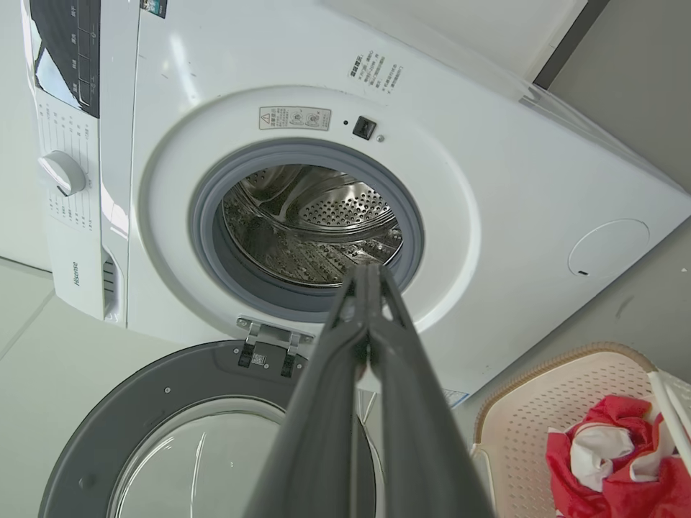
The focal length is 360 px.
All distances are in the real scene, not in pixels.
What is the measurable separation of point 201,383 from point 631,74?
0.96 m

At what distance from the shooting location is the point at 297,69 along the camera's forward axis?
14.01 inches

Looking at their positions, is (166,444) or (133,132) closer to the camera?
(133,132)

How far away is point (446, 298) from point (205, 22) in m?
0.48

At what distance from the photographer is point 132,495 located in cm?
48.5

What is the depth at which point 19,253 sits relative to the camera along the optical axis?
4.353 ft

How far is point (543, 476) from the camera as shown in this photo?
0.52 metres

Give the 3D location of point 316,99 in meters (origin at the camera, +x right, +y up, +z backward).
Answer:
(-0.032, 0.176, -0.391)

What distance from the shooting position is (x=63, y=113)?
1.355ft

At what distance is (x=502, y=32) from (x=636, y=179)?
591 mm

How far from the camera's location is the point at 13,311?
1.21m

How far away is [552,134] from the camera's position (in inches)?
15.14

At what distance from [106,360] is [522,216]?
130.9 cm

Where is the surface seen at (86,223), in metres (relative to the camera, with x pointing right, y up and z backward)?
(-0.367, 0.051, -0.513)

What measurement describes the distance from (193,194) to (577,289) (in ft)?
1.93

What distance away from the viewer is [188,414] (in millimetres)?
546

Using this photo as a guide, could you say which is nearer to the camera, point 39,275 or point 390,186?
point 390,186

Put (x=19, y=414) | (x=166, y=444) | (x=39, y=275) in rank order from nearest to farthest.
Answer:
(x=166, y=444) < (x=19, y=414) < (x=39, y=275)

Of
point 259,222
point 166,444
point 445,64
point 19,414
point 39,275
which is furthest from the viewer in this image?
point 39,275

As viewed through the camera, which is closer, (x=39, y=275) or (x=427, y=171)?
(x=427, y=171)

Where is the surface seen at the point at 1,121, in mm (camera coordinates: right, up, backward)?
(-976, 389, -1006)

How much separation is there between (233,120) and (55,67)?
0.19m

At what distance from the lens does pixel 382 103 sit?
0.37 metres
